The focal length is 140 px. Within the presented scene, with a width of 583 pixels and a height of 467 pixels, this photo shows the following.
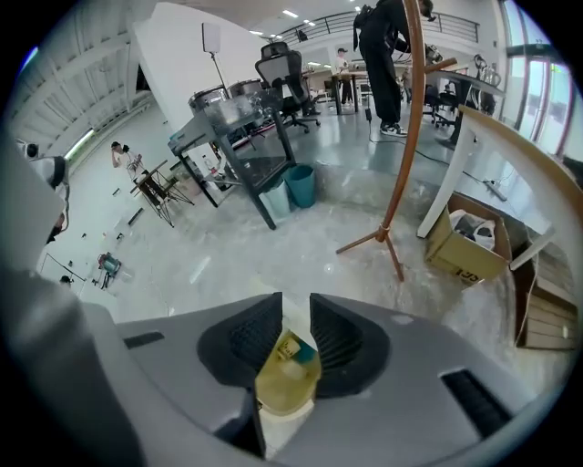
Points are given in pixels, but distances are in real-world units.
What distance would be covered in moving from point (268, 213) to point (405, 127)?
201.7 centimetres

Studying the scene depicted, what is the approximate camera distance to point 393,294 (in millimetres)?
578

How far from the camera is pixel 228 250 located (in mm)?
1057

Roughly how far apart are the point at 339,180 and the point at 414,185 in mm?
500

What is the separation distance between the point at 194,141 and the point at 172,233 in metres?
1.521

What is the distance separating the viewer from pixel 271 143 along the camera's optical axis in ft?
5.183

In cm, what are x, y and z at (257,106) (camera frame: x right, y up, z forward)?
(-19.9, 66.6, 58.6)

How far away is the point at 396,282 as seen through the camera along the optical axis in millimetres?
608

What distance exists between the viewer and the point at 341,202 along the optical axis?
1071 mm

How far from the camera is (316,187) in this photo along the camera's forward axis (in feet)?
3.543

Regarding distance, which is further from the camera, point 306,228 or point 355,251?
point 306,228

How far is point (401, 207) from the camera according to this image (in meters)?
0.797

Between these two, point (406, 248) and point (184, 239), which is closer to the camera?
point (406, 248)

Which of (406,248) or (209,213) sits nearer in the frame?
(406,248)

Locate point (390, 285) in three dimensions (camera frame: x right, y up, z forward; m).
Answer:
(0.507, -0.299, 0.608)

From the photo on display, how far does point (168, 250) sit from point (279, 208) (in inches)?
58.38

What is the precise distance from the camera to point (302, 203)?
3.552ft
